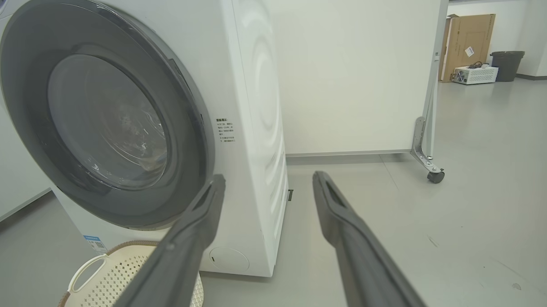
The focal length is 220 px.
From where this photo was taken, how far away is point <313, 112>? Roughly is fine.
Estimated at 101 centimeters.
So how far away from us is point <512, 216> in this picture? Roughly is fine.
Roughly 72 centimeters.
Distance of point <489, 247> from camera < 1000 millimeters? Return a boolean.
true
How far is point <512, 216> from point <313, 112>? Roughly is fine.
Roughly 79 centimeters in a straight line.
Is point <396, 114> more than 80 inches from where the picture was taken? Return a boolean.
false
